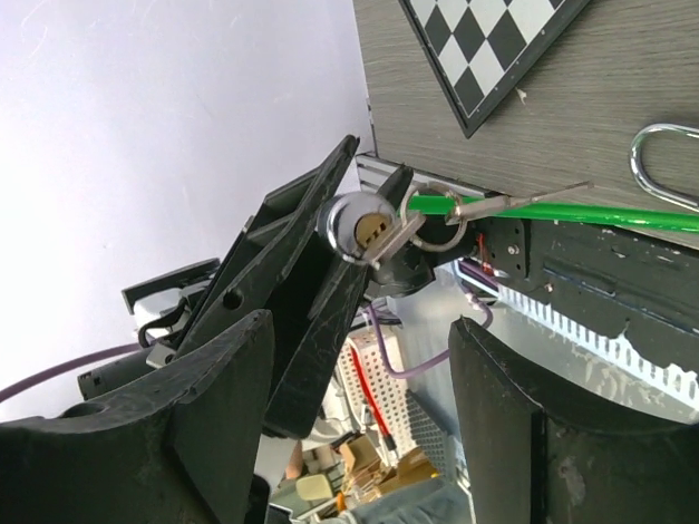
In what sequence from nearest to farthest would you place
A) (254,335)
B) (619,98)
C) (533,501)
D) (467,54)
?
1. (533,501)
2. (254,335)
3. (619,98)
4. (467,54)

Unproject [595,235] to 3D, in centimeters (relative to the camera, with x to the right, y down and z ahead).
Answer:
(20.6, -2.2, 39.2)

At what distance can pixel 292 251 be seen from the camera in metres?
0.195

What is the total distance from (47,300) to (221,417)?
72.4 centimetres

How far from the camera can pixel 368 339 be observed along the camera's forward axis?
88.0 cm

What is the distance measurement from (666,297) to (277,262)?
30.8 centimetres

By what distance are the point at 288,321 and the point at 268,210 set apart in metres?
0.059

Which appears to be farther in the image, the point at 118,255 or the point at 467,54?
the point at 118,255

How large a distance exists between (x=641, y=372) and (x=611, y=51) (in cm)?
25.7

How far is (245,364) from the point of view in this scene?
0.366ft

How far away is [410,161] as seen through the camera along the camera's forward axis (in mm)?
649

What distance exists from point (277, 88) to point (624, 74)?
0.519 meters

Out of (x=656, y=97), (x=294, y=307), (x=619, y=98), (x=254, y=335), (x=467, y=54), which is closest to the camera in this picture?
(x=254, y=335)

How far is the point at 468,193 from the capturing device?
1.778ft

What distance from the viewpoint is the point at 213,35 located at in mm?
671

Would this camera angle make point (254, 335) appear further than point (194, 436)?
Yes

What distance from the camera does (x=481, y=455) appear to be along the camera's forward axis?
0.331ft

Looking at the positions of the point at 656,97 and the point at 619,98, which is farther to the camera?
the point at 619,98

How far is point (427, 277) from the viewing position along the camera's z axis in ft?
1.641

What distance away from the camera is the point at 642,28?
0.302m

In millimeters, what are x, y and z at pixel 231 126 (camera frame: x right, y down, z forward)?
(-174, -200, 719)

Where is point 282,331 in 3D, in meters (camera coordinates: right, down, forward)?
(-0.030, 0.031, 0.218)

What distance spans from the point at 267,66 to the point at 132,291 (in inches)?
14.80
